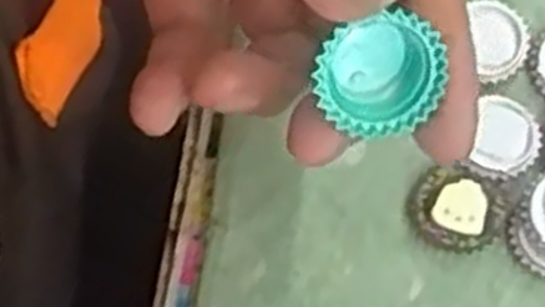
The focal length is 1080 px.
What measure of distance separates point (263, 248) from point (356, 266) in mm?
28

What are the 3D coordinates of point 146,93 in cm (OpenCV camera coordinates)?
(-3.1, -1.5, 27.4)

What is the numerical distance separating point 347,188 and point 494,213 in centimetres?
4.5

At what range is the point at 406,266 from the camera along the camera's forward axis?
321 mm

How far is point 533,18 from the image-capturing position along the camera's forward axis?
1.114 feet

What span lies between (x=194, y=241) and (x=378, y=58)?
9.7cm

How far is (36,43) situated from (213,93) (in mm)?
138

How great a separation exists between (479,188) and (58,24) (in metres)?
0.165

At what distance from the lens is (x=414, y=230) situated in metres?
0.322

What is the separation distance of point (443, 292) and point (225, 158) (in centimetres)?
7.6

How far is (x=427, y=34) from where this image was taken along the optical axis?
251 millimetres

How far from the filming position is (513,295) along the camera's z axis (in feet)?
1.040

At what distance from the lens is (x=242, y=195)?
12.80 inches

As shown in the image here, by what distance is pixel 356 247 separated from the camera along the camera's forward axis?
0.322 metres

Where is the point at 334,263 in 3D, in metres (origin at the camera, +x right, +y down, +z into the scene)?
(0.018, 0.033, 0.321)

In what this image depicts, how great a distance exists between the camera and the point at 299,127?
26.0 centimetres

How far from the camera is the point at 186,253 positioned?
0.330m

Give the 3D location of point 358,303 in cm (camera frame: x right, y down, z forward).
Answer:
(2.5, 4.4, 31.7)
